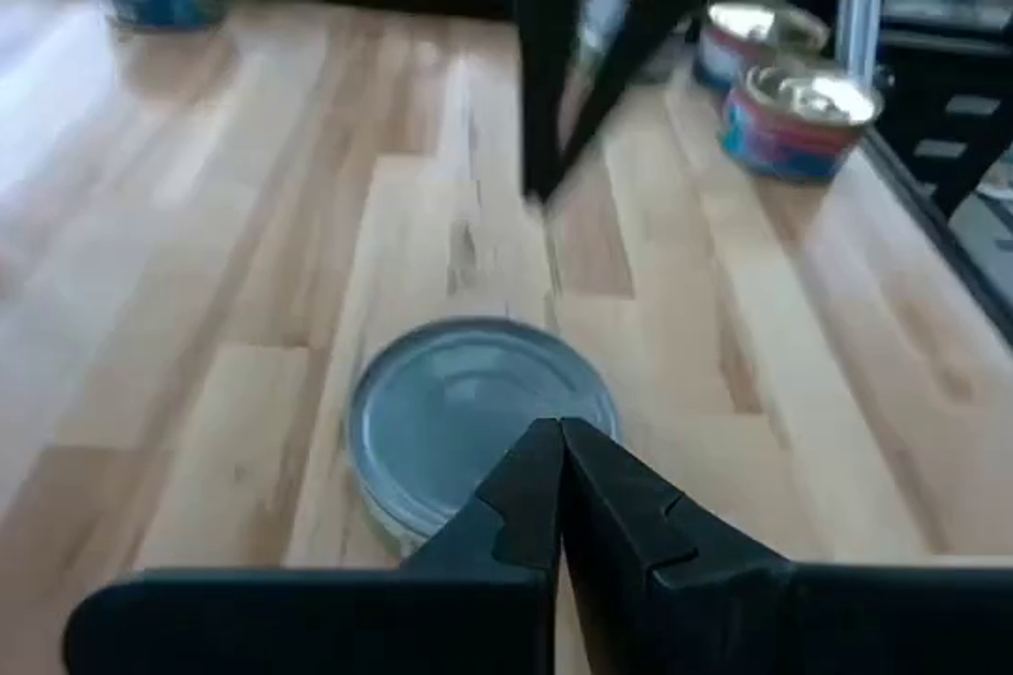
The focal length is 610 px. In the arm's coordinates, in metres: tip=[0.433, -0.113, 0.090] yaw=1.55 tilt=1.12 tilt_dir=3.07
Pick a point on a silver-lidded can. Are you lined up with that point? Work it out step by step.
Silver-lidded can: pixel (753, 30)
Spot straight below the gripper: (508, 635)
Error right in the picture ~ 0.162 m
Error up in the picture ~ 0.381 m
Picture right, in the arm's axes = (cos(yaw), sin(yaw)) = (cos(1.55), sin(1.55)) = (0.021, 1.000)
Picture up, in the arm's axes = (-sin(yaw), cos(yaw)) = (-1.000, 0.021)
Move = error right * picture right + error up * picture up = 0.162 * (0.021, 1.000) + 0.381 * (-1.000, 0.021) = (-0.378, 0.170) m
New position = tip + move = (0.433, -0.113) + (-0.378, 0.170) = (0.055, 0.057) m
Length of the move = sqrt((-0.378)**2 + 0.170**2) = 0.414 m
Lined up (within 0.02 m)? 0.414 >= 0.02, so no
